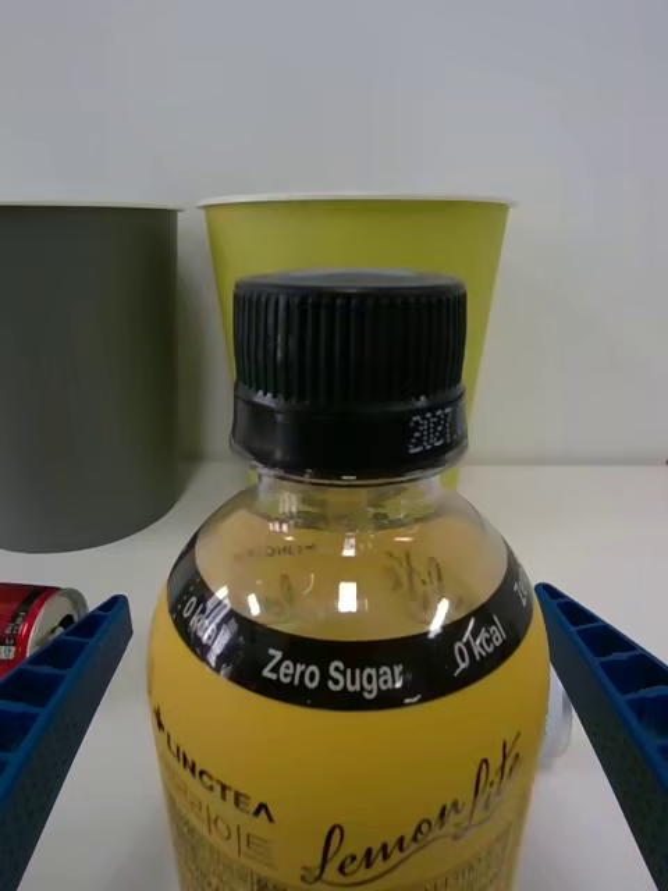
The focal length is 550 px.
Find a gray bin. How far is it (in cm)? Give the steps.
Pixel: (88, 375)
Endpoints: (92, 206), (92, 546)
Apparent size = 546 - 206 = 340 px
Physical size ≈ 22.9 cm
Distance from the camera = focal length × physical size / apparent size = 550 × 22.9 / 340 = 37.0 cm
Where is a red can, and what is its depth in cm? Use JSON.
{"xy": [31, 621], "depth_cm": 24.7}
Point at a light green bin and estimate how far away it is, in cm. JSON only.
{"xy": [355, 234], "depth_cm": 27.8}
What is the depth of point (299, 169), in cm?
42.3
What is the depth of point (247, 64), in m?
0.397
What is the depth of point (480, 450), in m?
0.527
